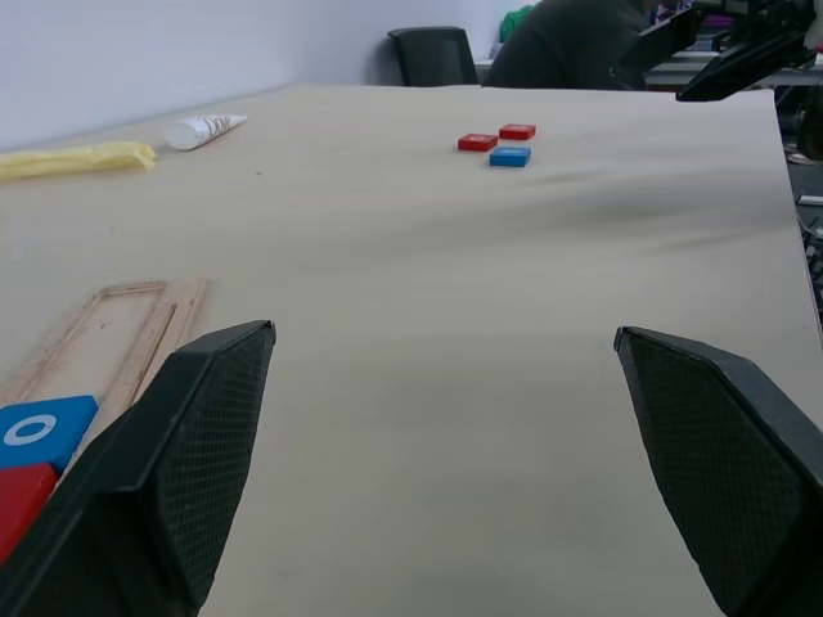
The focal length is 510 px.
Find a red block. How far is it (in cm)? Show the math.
Position in the image: (476, 142)
Endpoints: (458, 142), (497, 142)
Apparent size = 497 - 458 = 39 px
Real size ≈ 3.8 cm
Depth = focal length · real size / apparent size = 510 · 3.8 / 39 = 49.7 cm
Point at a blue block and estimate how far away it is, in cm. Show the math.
Position in the image: (504, 154)
Endpoints: (490, 156), (529, 156)
Apparent size = 529 - 490 = 39 px
Real size ≈ 3.3 cm
Depth = focal length · real size / apparent size = 510 · 3.3 / 39 = 43.2 cm
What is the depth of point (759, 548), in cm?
6.3
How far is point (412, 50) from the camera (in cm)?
106.4
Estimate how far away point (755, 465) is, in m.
0.06
